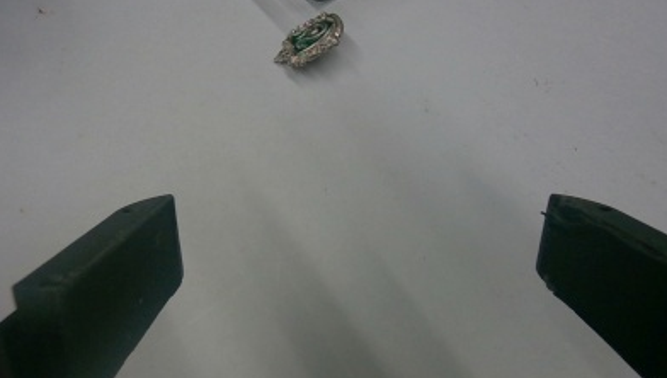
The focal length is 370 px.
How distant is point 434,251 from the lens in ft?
0.490

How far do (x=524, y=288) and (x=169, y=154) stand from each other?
16.2 centimetres

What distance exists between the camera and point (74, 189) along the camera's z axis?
16.5 cm

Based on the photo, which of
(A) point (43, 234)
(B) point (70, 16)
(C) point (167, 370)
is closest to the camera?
(C) point (167, 370)

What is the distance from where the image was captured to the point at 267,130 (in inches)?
6.93

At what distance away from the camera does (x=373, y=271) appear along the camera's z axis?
14.7 cm

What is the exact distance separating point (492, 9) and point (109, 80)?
0.700ft

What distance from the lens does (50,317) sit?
53 mm

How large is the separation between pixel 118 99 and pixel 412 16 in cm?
16.4

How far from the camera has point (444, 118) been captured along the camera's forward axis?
176 millimetres

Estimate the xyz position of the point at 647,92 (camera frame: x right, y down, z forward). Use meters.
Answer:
(0.151, -0.046, 0.180)

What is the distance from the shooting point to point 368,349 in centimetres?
13.5

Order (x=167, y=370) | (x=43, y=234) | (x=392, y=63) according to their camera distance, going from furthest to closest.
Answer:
(x=392, y=63)
(x=43, y=234)
(x=167, y=370)

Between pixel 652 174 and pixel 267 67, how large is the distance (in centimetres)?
18.4

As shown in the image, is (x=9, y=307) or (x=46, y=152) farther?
(x=46, y=152)

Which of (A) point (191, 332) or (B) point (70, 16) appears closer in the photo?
(A) point (191, 332)

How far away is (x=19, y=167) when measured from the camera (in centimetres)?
17.1

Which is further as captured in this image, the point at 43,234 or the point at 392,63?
the point at 392,63

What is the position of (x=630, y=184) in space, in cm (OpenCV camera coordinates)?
(12.7, -0.2, 15.9)

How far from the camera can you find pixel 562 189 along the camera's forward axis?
0.159 m

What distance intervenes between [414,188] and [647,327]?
9.9 centimetres

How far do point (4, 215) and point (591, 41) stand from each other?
0.981 feet

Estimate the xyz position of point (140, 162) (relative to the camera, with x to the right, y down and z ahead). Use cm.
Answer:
(-9.0, -1.2, 17.0)
